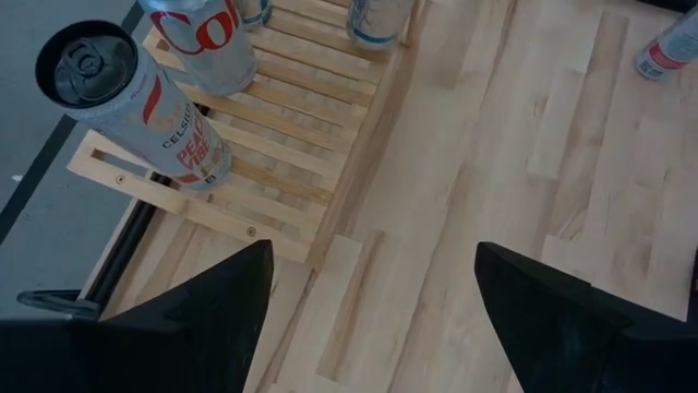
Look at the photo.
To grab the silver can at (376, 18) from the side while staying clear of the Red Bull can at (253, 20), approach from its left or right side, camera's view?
right

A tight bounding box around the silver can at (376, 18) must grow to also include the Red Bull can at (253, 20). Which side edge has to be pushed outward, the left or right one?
left

